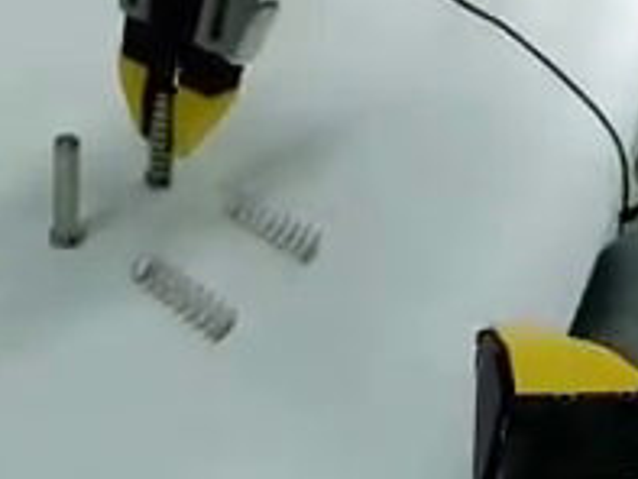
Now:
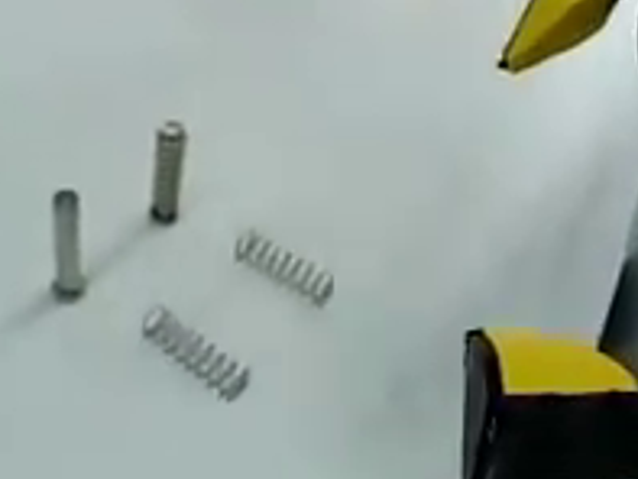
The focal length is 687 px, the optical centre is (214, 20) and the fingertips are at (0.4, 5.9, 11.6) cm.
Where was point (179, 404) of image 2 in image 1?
[168, 348]
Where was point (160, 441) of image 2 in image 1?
[147, 376]
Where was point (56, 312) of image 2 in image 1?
[52, 256]
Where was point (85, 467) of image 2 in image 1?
[74, 397]
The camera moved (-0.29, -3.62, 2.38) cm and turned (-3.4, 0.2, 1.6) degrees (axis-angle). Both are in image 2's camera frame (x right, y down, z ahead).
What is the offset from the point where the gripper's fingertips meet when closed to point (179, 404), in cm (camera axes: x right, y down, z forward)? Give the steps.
Match in image 1: (168, 348)
Lens distortion: too large to triangulate
Estimated depth ~ 24.5 cm
Right of the camera ~ -1.4 cm
Down from the camera ~ 15.5 cm
From the fingertips = (right, down, depth) - fingertips = (-1.4, 15.5, 24.5) - (0.4, 5.9, 11.6) = (-1.8, 9.6, 12.9) cm
Would the fingertips close on that exact spot? no
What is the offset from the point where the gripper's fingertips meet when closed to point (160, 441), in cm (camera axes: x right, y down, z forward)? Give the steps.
Match in image 1: (147, 376)
Lens distortion: too large to triangulate
Estimated depth ~ 22.8 cm
Right of the camera ~ -2.1 cm
Down from the camera ~ 16.2 cm
From the fingertips = (right, down, depth) - fingertips = (-2.1, 16.2, 22.8) - (0.4, 5.9, 11.6) = (-2.5, 10.3, 11.2) cm
Would the fingertips close on that exact spot? no
